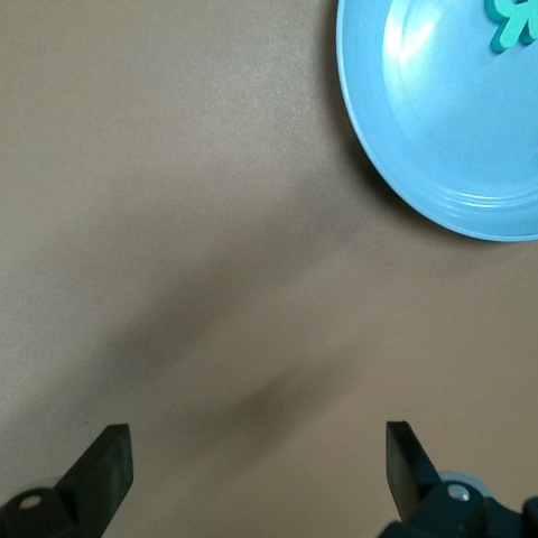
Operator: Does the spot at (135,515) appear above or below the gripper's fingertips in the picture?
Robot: below
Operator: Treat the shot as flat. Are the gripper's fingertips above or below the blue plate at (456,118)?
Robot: below
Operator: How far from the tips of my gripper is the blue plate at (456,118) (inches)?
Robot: 7.3 inches
